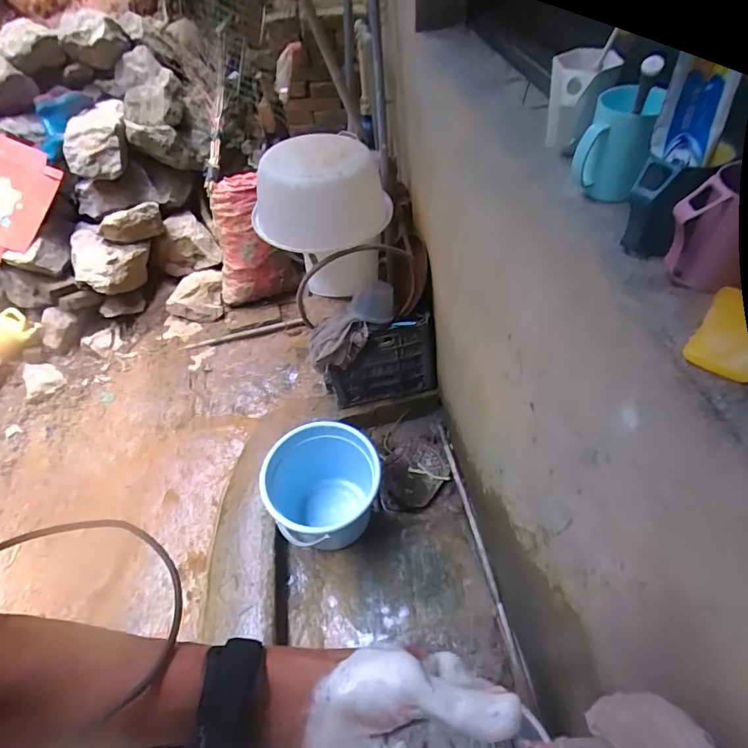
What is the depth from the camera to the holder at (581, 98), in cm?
62.1
